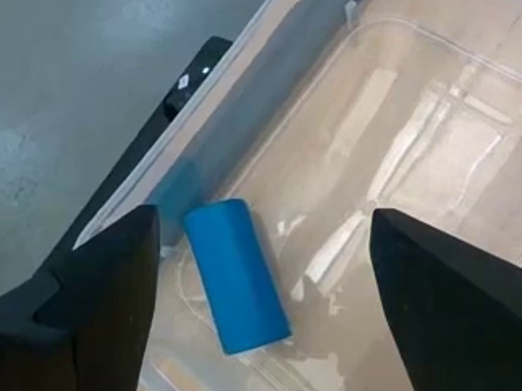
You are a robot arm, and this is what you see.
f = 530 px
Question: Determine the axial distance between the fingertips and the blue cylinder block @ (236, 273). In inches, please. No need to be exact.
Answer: ~3 in

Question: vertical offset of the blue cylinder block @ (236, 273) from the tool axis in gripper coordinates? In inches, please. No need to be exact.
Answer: 3 in down

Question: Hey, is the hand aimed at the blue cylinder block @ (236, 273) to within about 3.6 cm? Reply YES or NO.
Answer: NO

